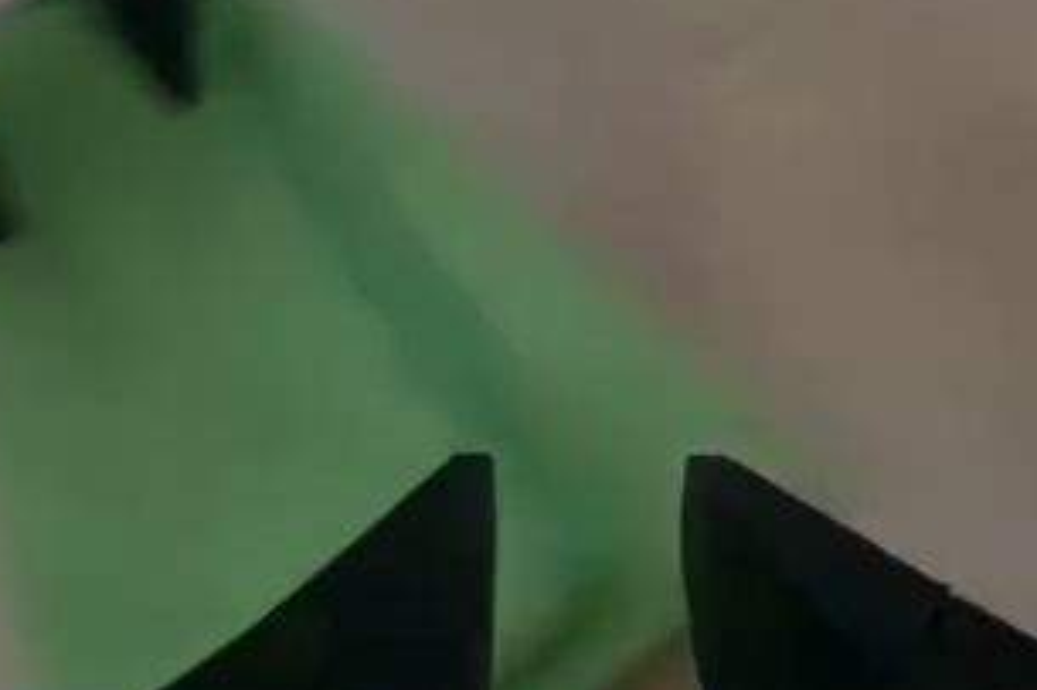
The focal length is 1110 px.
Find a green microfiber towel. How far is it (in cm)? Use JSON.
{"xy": [273, 314], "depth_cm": 22.1}
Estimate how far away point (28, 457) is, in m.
0.22
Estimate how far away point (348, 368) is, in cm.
20.7
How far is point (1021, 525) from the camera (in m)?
0.15
